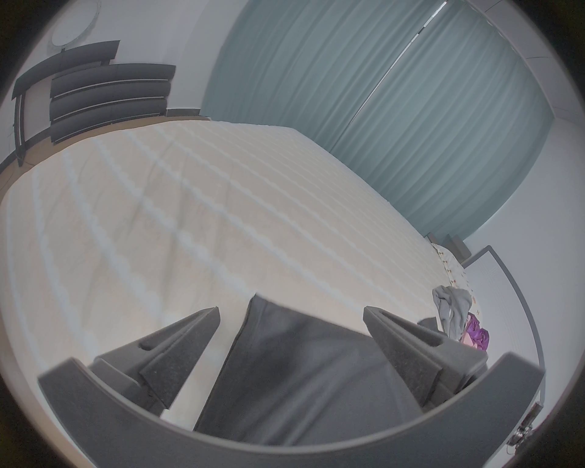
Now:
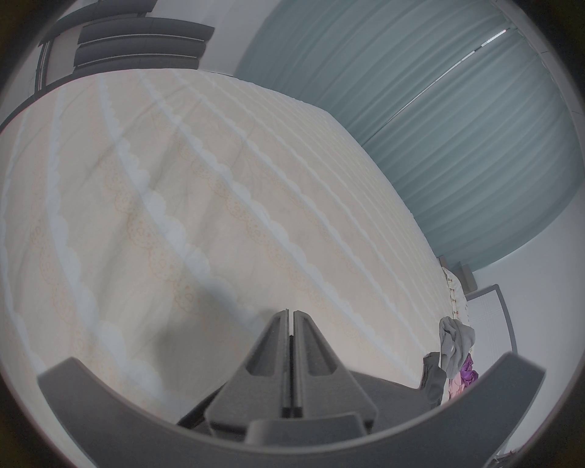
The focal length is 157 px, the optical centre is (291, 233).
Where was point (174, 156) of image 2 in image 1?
[186, 204]
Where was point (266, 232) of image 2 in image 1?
[256, 242]
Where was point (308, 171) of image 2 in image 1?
[280, 192]
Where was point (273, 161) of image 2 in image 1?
[252, 192]
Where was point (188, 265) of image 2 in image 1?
[214, 268]
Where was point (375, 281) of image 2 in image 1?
[348, 263]
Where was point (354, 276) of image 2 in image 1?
[327, 262]
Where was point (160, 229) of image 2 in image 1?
[192, 251]
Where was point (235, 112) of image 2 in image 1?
[216, 158]
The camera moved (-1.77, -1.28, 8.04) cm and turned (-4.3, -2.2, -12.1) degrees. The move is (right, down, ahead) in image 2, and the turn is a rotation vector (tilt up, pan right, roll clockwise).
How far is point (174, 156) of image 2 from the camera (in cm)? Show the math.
Match in image 1: (186, 204)
Lens distortion: too large to triangulate
Depth ≈ 12.1 cm
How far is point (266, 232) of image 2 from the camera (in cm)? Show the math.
Match in image 1: (256, 242)
Lens distortion: small
With the camera's turn undone = (256, 242) rotated by (4.3, 2.2, 12.1) degrees = (262, 223)
Shift in y = 223 - 232 = -9 px, too small to triangulate
Depth ≈ 14.7 cm
